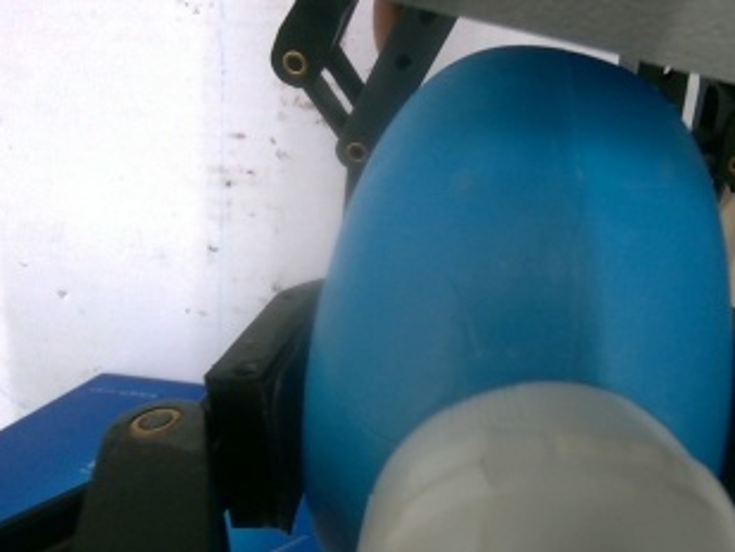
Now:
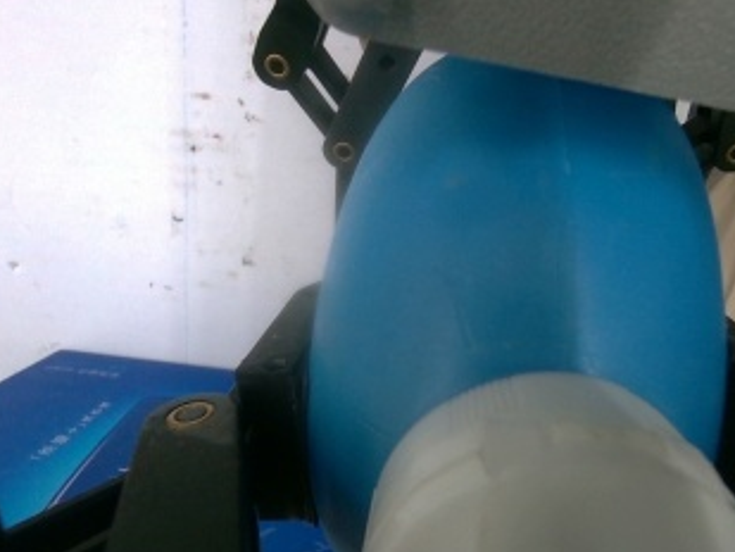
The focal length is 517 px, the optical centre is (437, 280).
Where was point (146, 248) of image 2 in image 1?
[183, 277]
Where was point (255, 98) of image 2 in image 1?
[286, 137]
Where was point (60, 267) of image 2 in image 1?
[104, 295]
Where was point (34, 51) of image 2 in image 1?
[88, 99]
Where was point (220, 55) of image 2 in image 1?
[254, 99]
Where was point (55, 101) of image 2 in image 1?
[105, 143]
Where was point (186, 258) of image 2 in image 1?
[220, 285]
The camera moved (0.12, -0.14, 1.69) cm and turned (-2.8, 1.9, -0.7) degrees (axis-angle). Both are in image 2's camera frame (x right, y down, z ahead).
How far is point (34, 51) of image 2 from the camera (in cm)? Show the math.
Same point in image 1: (88, 99)
Lens distortion: small
Without the rotation = (88, 99) rotated by (2.8, -1.9, 0.7) degrees = (58, 61)
Disparity in x = 58 - 34 = 24 px
Pixels from centre = 58 - 437 = -379 px
Depth = (focal length * move right - pixels from centre * move ahead) / disparity = (517 * 0.12 - (-379) * 1.69) / 24 = (62.04 - (-640.51)) / 24 = 702.55 / 24 = 29.3 cm
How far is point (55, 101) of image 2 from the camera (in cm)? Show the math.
Same point in image 1: (105, 143)
Lens distortion: small
Without the rotation = (105, 143) rotated by (2.8, -1.9, 0.7) degrees = (77, 108)
Disparity in x = 77 - 55 = 22 px
Pixels from centre = 77 - 437 = -360 px
Depth = (focal length * move right - pixels from centre * move ahead) / disparity = (517 * 0.12 - (-360) * 1.69) / 22 = (62.04 - (-608.4)) / 22 = 670.44 / 22 = 30.5 cm
